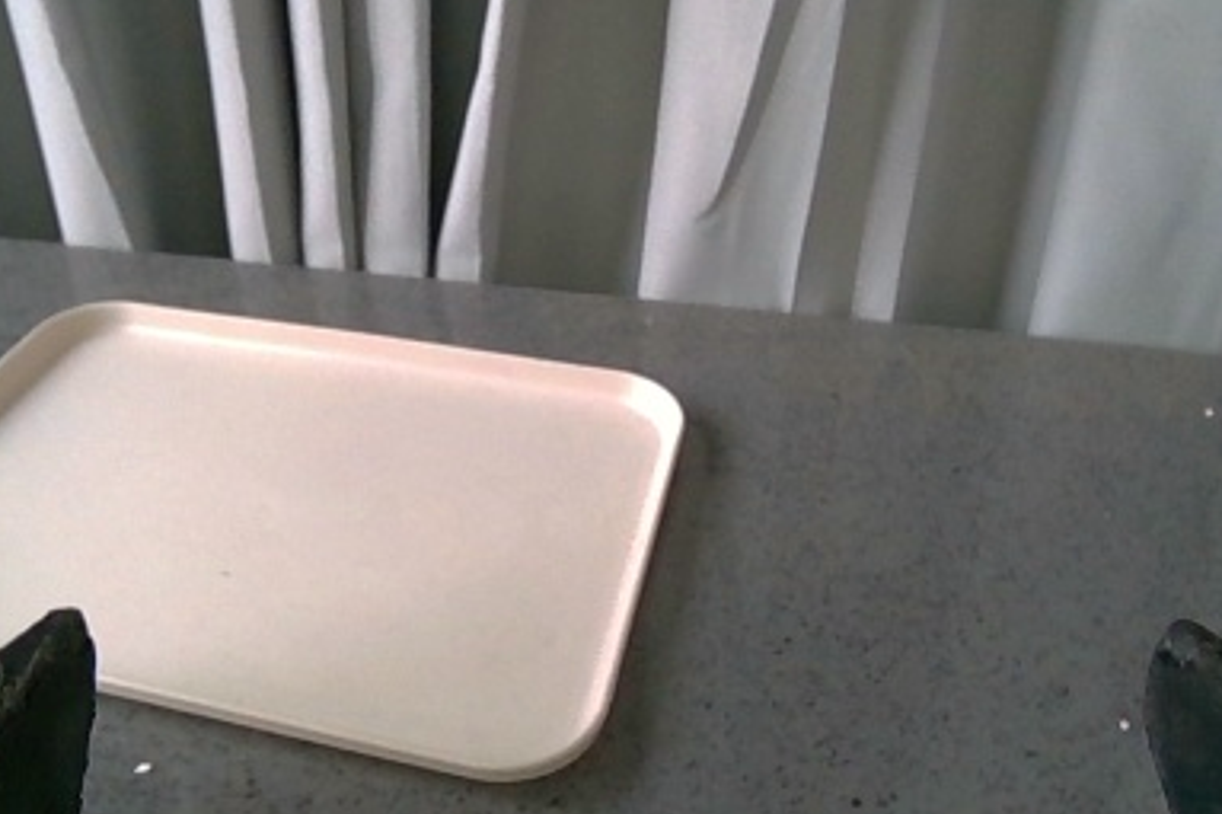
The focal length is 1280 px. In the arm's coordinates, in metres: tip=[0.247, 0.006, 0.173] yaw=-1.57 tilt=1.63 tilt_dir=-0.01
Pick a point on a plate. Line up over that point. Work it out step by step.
Plate: at (266, 515)
Going straight down, the gripper lands: below the picture
Gap right in the picture ≈ -0.109 m
Gap up in the picture ≈ 0.338 m
Picture right, in the arm's axes = (cos(yaw), sin(yaw)) = (cos(-1.57), sin(-1.57)) = (0.001, -1.000)
Picture up, in the arm's axes = (-sin(yaw), cos(yaw)) = (1.000, 0.001)
Move = gap right × picture right + gap up × picture up = -0.109 × (0.001, -1.000) + 0.338 × (1.000, 0.001) = (0.338, 0.109) m
Target = tip + move = (0.247, 0.006) + (0.338, 0.109) = (0.585, 0.115) m
Length of the move = √(0.338² + 0.109²) = 0.355 m
Lined up to begin with (within 0.02 m)? 0.355 ≥ 0.02, so no
